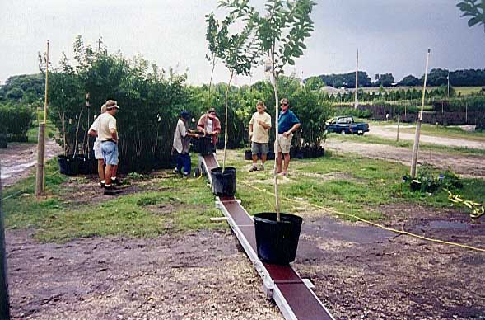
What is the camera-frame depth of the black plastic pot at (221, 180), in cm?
564.1
